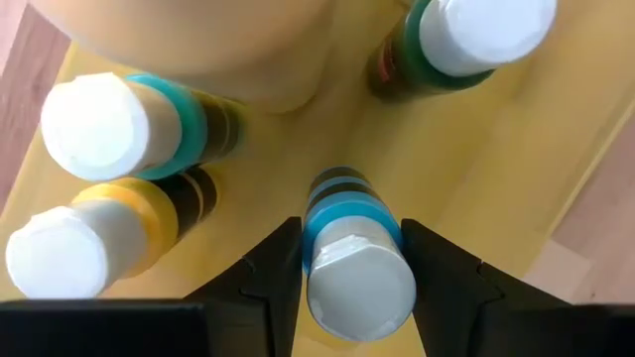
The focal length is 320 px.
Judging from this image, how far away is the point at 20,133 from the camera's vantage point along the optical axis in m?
0.18

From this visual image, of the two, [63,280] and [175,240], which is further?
[175,240]

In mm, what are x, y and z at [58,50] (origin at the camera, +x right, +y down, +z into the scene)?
(-139, -70, 169)

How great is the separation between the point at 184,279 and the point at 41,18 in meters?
0.16

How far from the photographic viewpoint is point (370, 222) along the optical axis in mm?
90

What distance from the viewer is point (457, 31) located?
77 mm

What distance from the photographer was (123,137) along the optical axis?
79 millimetres

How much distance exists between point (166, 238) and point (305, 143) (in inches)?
3.60

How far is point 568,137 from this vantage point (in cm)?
18.5

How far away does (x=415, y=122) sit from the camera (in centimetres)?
18.0

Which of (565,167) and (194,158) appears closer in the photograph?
(194,158)

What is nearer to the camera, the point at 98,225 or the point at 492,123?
the point at 98,225

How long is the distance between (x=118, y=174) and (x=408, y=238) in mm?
78

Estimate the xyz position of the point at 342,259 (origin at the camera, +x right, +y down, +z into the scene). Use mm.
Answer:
(5, 18, 73)

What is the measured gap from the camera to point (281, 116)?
17.8 centimetres

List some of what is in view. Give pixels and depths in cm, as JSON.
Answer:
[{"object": "yellow tray", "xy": [496, 169], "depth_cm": 18.6}, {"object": "blue-banded bottle", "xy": [354, 260], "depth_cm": 7.3}]

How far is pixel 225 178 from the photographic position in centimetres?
18.3
